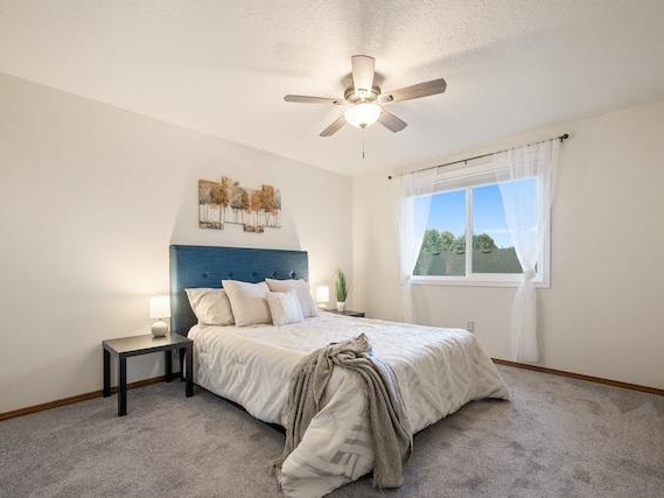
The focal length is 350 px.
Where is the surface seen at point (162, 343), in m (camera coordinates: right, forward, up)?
(-1.38, 2.81, -0.77)

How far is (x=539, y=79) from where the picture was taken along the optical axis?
2719 millimetres

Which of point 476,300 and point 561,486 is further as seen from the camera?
point 476,300

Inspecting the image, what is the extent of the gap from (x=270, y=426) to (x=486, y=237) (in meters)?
3.21

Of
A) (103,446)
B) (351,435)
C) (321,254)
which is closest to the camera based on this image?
(351,435)

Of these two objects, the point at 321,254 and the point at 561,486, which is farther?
the point at 321,254

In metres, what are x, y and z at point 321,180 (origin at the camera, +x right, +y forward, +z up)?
(-0.16, 4.98, 0.98)

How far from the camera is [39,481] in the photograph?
1.77m

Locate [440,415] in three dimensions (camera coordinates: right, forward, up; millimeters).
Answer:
(717, 2356, -1108)

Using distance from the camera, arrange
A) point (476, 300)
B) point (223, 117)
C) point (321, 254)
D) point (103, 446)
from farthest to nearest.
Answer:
point (321, 254) > point (476, 300) > point (223, 117) > point (103, 446)

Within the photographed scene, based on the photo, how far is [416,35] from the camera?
2180 mm

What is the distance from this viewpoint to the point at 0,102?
2491 mm

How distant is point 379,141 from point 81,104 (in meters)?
2.86

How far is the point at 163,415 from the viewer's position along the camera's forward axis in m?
2.54

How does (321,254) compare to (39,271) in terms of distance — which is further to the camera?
(321,254)

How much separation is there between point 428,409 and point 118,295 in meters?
2.70

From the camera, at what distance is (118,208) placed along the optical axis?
3.06 meters

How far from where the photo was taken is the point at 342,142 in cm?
400

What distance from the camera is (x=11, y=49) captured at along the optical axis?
2230mm

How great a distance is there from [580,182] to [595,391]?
6.30ft

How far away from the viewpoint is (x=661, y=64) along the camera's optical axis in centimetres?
255

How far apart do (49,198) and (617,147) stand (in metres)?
4.91

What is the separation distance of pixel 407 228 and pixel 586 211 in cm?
192
